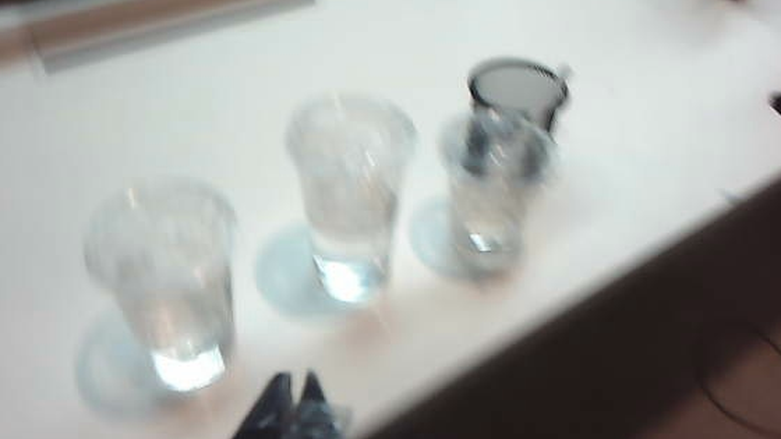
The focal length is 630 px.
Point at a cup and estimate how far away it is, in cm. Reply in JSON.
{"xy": [158, 240], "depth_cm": 41.0}
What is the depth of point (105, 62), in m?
0.796
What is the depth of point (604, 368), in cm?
126.8
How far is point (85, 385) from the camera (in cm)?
46.4
